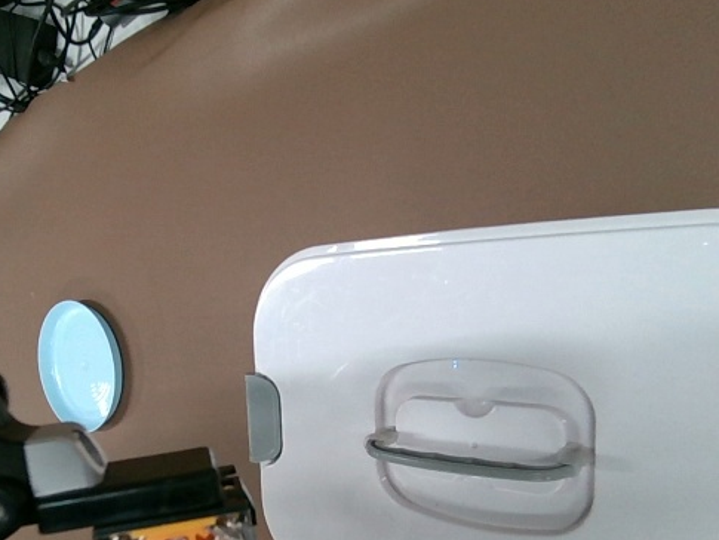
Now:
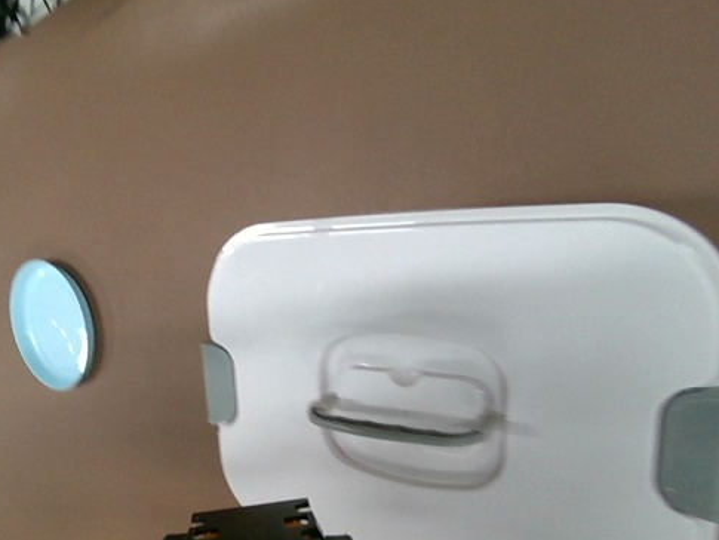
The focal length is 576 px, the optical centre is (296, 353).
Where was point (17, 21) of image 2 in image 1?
[64, 71]
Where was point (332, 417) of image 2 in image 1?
[394, 449]
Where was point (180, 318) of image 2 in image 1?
[214, 357]
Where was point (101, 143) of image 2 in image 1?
[140, 182]
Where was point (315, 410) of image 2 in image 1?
[373, 442]
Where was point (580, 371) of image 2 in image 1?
[685, 396]
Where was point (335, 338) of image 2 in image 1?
[395, 366]
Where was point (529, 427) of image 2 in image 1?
[624, 461]
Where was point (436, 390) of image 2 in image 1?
[512, 421]
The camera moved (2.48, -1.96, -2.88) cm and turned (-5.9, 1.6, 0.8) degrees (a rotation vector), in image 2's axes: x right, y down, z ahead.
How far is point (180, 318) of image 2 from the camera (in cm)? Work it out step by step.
Match in image 1: (214, 357)
Lens distortion: small
Corrected for the turn = (214, 357) rotated by (5.9, -1.6, -0.8) degrees = (197, 299)
Disparity in y = 299 - 318 = -19 px
Pixels from centre = 299 - 353 = -54 px
Depth = (focal length · move down - pixels from centre · move ahead) / disparity = (576 · (-1.96) - (-54) · (-2.88)) / (-19) = (-1128.96 - 155.52) / (-19) = -1284.48 / (-19) = 67.6 cm
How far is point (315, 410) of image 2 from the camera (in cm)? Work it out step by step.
Match in image 1: (373, 442)
Lens distortion: small
Corrected for the turn = (373, 442) rotated by (5.9, -1.6, -0.8) degrees = (357, 381)
Disparity in x = 357 - 315 = 42 px
Pixels from centre = 357 - 296 = 61 px
Depth = (focal length · move right - pixels from centre · move ahead) / disparity = (576 · 2.48 - 61 · (-2.88)) / 42 = (1428.48 - (-175.68)) / 42 = 1604.16 / 42 = 38.2 cm
